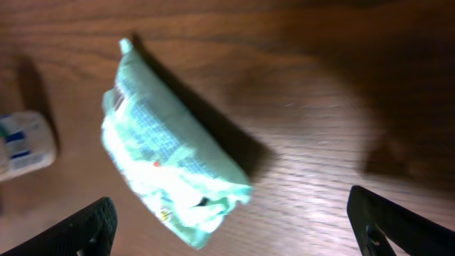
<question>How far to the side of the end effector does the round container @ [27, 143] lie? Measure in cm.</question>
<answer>left 19.9 centimetres</answer>
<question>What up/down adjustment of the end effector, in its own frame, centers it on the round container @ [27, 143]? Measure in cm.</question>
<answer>down 3.9 centimetres</answer>
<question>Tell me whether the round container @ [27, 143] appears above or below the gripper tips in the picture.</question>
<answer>above</answer>
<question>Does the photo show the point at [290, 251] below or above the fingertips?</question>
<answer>below</answer>
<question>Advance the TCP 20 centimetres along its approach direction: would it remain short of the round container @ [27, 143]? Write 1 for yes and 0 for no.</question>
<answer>0</answer>
